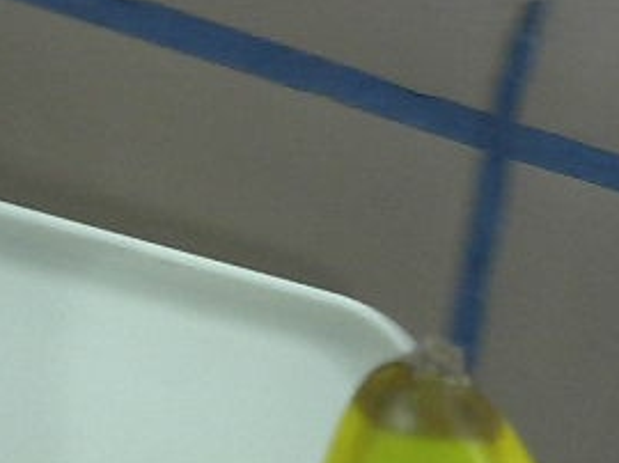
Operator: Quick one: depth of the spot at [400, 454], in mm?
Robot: Somewhere near 130 millimeters.
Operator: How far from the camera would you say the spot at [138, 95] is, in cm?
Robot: 25.8 centimeters.
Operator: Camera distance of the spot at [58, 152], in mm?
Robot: Around 253 millimeters.
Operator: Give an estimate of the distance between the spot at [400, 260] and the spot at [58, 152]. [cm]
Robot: About 8.9 centimeters.
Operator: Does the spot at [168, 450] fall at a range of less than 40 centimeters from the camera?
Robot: Yes
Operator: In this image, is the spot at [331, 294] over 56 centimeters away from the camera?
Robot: No
